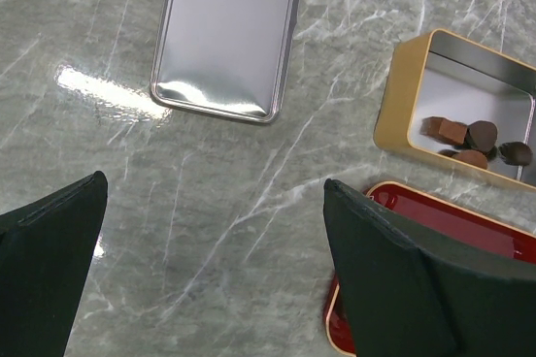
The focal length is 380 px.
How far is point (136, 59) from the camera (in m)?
0.331
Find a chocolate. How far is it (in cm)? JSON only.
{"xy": [516, 152], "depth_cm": 39.7}
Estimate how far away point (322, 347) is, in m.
0.367
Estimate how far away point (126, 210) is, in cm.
32.7
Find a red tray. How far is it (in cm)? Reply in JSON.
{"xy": [464, 225], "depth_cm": 40.5}
